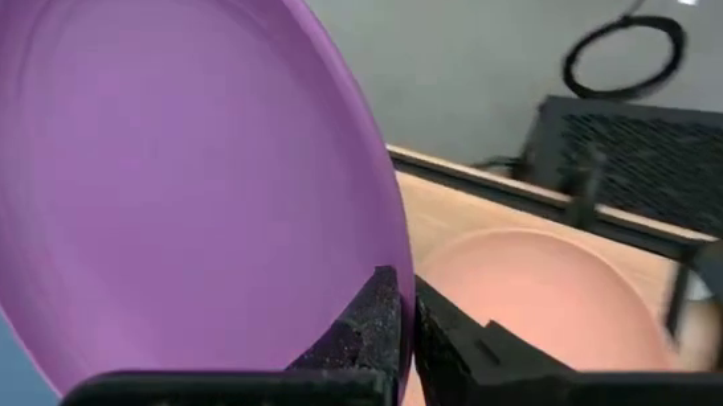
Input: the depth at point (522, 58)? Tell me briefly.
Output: Close to 1333 mm.
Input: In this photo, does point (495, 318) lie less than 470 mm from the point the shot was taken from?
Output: Yes
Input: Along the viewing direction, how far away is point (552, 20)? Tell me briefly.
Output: Roughly 1351 mm from the viewpoint.
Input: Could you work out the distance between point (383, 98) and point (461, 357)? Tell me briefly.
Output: Somewhere around 1369 mm.
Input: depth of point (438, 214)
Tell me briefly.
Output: Looks like 356 mm.
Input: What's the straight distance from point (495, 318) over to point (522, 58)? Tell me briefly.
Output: Around 1204 mm, point to point.
